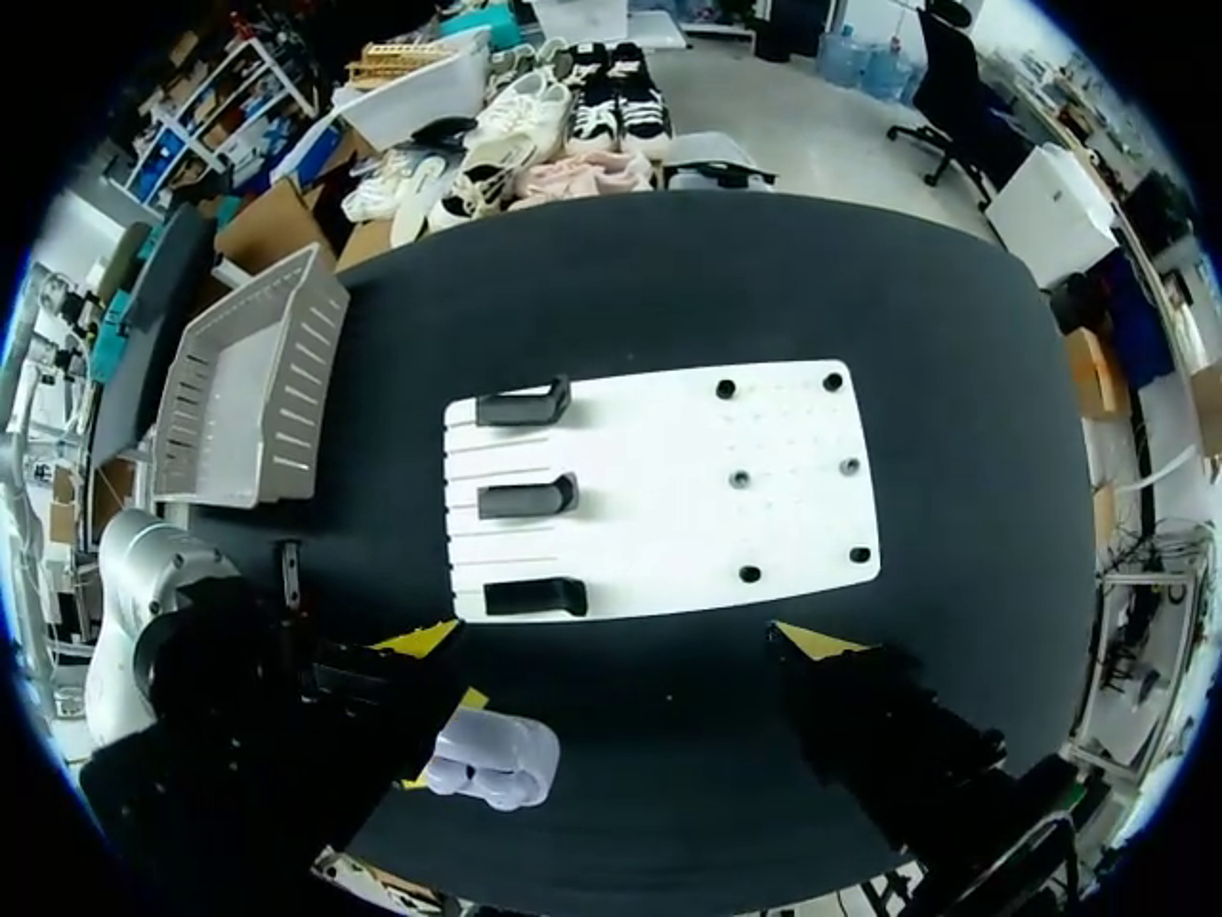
For a two-finger grasp, how wide is the board located at (648,469)?
(A) 160 mm
(B) 297 mm
(A)
Out of the board located at (648,469) and the case located at (495,753), which one is the farther away?
(A) the board
(B) the case
(A)
